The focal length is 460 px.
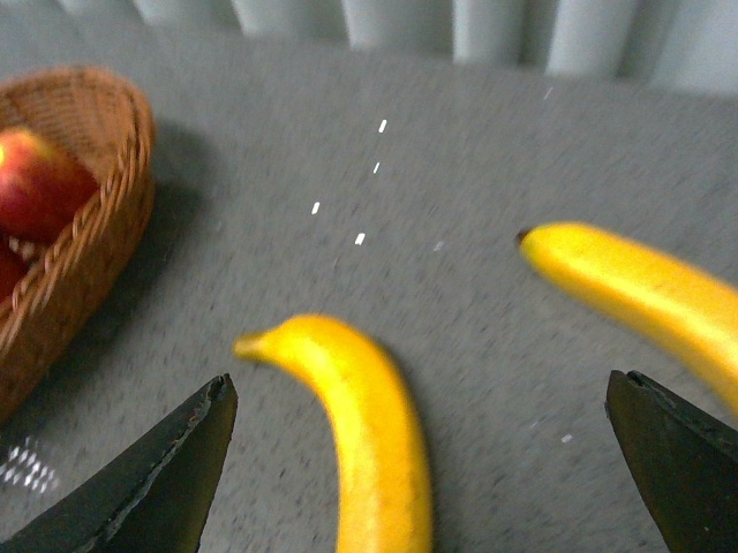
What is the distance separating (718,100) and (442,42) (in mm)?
231

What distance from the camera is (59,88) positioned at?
37.6 centimetres

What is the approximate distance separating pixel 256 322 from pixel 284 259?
0.160 ft

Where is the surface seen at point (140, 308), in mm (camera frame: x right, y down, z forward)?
(-156, 18, 311)

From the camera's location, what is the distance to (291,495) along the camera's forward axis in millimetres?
226

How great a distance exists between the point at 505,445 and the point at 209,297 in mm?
204

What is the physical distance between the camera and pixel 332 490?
0.224 meters

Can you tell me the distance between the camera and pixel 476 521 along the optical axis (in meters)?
0.206

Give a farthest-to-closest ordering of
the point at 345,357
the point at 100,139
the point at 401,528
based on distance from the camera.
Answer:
the point at 100,139 → the point at 345,357 → the point at 401,528

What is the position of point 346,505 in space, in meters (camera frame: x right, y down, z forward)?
(-0.009, 0.091, 0.185)

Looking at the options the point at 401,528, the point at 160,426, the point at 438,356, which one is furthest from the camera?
the point at 438,356

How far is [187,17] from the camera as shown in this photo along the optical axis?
540 mm

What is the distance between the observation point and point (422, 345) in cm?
25.9

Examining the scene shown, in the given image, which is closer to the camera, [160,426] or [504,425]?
[160,426]

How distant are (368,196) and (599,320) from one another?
172mm

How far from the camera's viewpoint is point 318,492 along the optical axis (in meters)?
0.225

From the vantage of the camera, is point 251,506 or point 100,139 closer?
point 251,506

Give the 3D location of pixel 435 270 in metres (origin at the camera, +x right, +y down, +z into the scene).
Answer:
(0.041, -0.007, 0.285)

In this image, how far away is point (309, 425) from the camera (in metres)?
0.244

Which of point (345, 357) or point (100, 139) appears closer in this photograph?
point (345, 357)

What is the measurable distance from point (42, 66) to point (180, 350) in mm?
494

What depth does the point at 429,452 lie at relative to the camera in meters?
0.226

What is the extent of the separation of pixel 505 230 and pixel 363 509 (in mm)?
188
